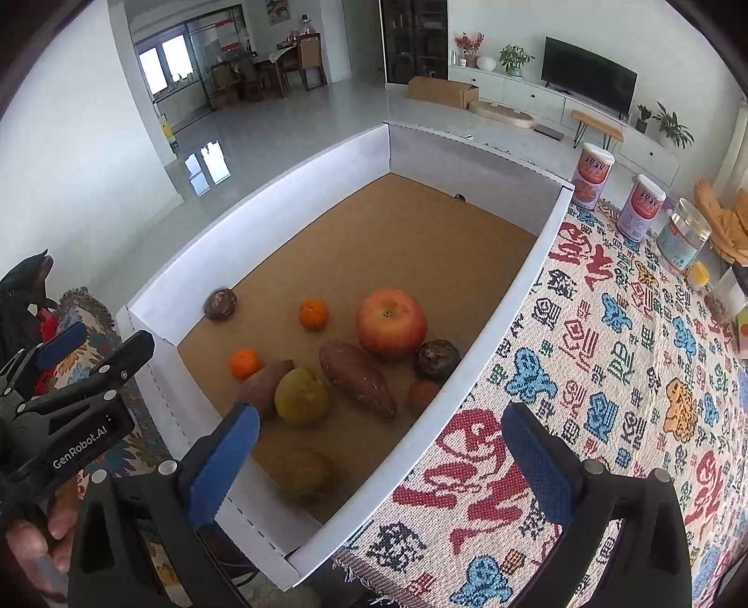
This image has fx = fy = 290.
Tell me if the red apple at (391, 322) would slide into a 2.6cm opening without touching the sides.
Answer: No.
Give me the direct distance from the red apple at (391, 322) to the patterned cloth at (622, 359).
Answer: Approx. 29.3cm.
